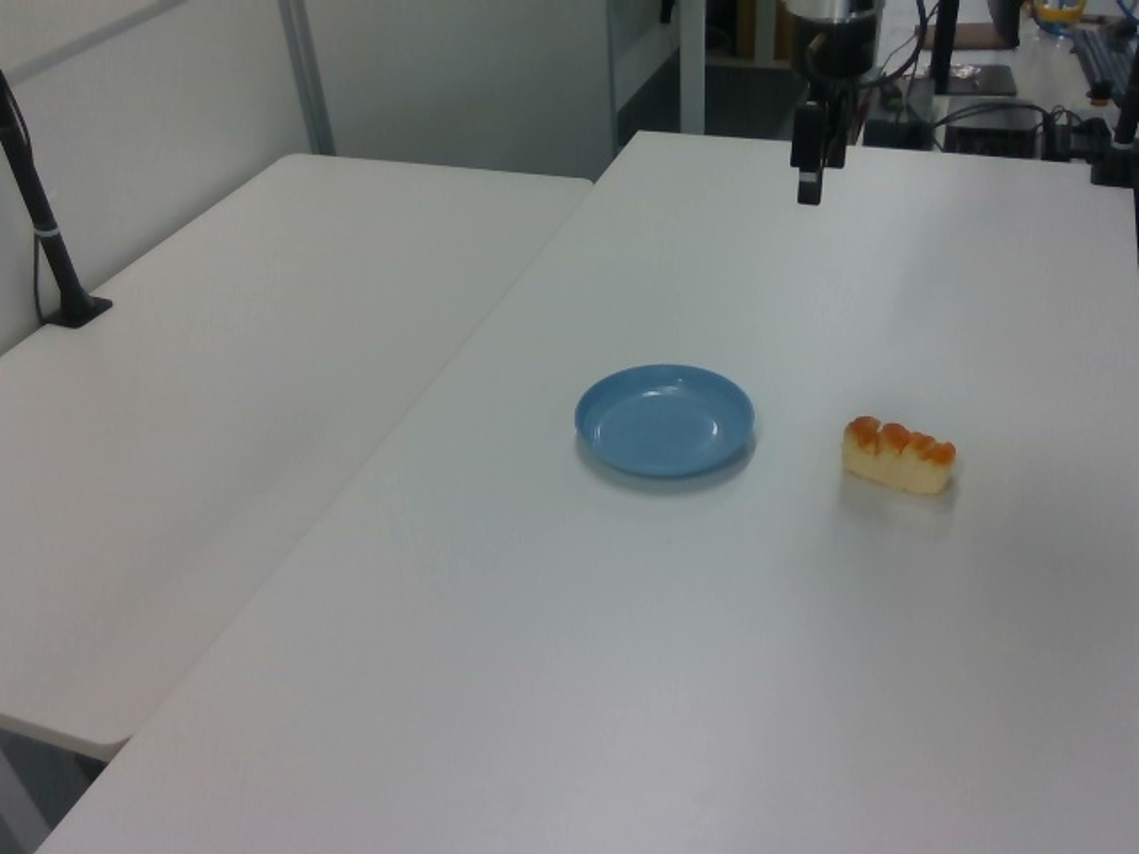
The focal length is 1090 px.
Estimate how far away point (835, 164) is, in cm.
110.6
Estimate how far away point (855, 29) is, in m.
0.960
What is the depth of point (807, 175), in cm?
101.9
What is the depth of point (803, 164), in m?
0.996
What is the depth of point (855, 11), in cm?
93.8
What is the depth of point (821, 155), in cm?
99.7
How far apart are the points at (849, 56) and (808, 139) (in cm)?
7.9
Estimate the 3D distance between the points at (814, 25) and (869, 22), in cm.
4.8
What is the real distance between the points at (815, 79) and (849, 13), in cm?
6.5
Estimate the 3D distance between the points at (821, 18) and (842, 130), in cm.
15.0
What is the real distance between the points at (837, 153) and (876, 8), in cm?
17.7
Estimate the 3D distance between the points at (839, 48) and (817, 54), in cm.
1.9
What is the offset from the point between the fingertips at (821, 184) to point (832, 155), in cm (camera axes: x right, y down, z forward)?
1.7, -3.4, 2.5
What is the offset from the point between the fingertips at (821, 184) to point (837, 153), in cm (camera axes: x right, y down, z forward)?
2.1, -3.5, 2.1
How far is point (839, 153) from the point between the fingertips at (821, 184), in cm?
4.6
